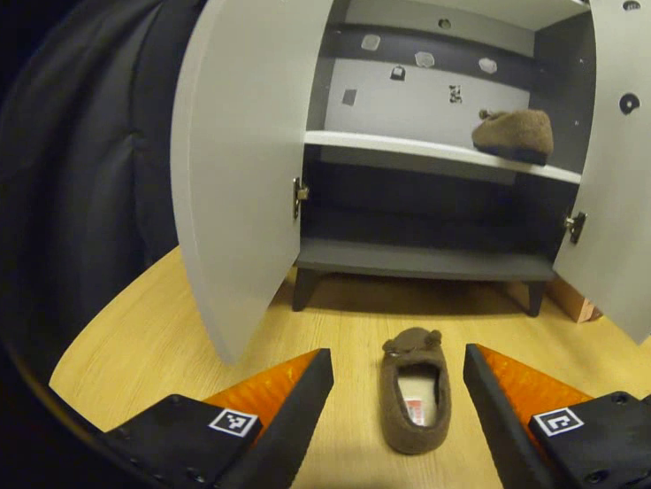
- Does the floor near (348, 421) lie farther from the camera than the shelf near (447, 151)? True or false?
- False.
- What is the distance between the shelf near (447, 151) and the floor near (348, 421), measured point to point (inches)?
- They're about 17.8in apart.
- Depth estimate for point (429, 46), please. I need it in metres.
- 0.526m or so.
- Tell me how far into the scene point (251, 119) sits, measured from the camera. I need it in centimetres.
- The depth is 23.1cm.
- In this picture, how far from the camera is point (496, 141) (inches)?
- It's 14.1in away.
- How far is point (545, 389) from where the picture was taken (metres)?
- Looks like 0.077m.
